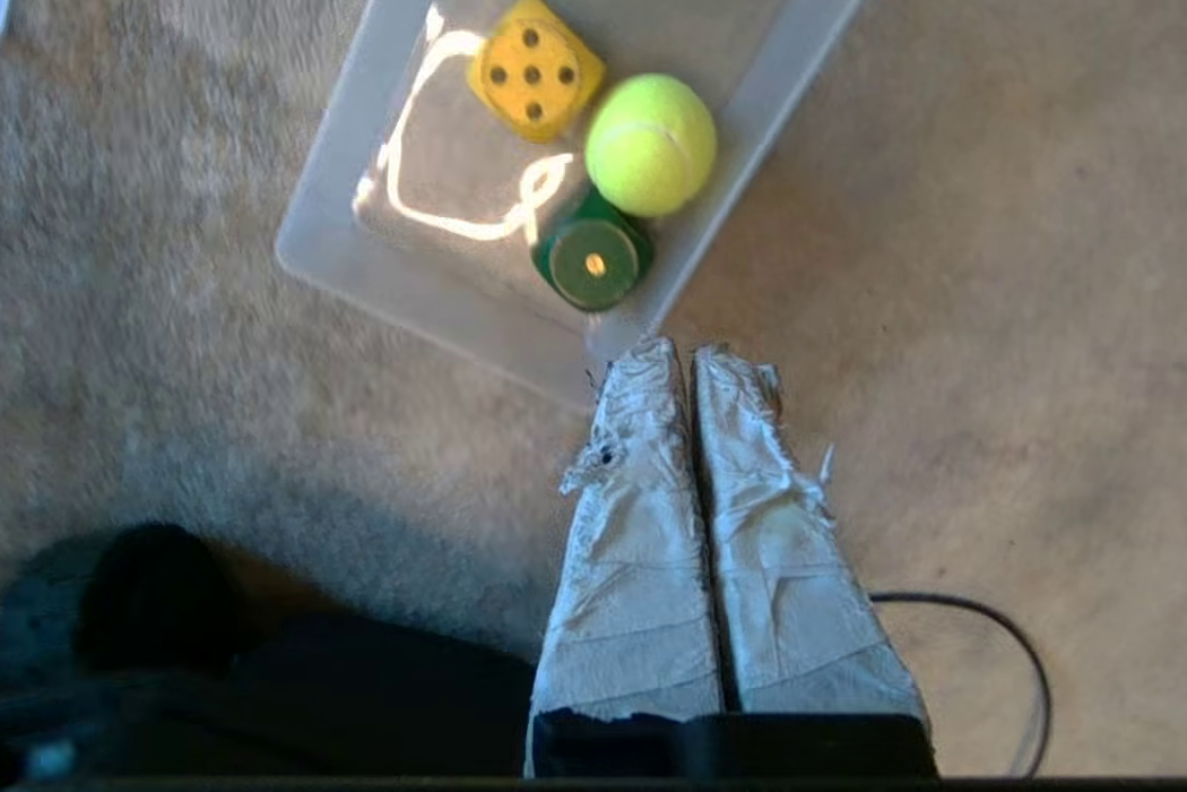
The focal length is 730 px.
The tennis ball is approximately 6 cm in width.
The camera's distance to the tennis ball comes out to 34 cm.
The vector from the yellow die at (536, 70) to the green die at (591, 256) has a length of 9 cm.
